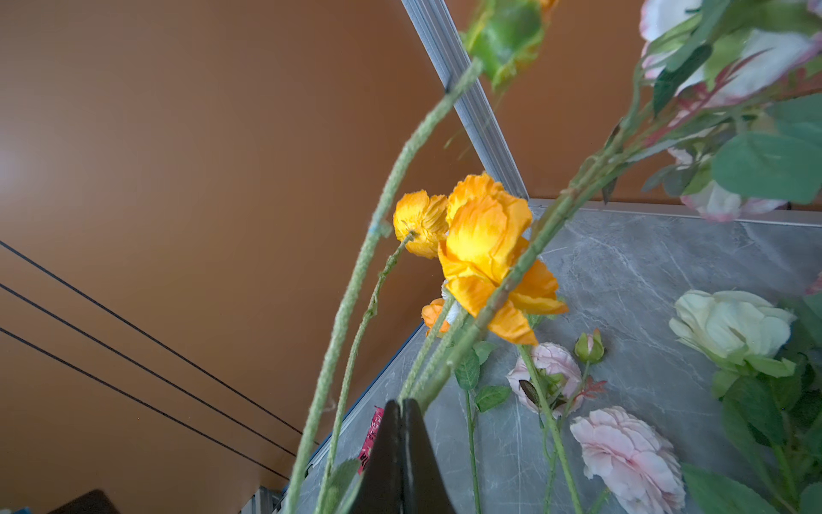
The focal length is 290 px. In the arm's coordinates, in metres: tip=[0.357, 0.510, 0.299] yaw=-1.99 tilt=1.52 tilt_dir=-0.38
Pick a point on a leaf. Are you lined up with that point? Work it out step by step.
Leaf: pixel (492, 395)
Where the gripper would land if it went straight down: below the image
Offset right in the image ≈ -0.035 m
Offset up in the image ≈ 0.160 m
Image right, in the arm's axes = (cos(yaw), sin(yaw)) = (cos(-1.99), sin(-1.99)) = (-0.407, -0.913)
Image up, in the arm's axes = (-sin(yaw), cos(yaw)) = (0.913, -0.407)
Move = offset right × image right + offset up × image up = -0.035 × (-0.407, -0.913) + 0.160 × (0.913, -0.407) = (0.160, -0.033) m
New position = tip + move = (0.357, 0.510) + (0.160, -0.033) = (0.517, 0.477) m
Length of the move = √(0.160² + (-0.033)²) = 0.163 m
Lined up (within 0.02 m)? 0.163 ≥ 0.02, so no
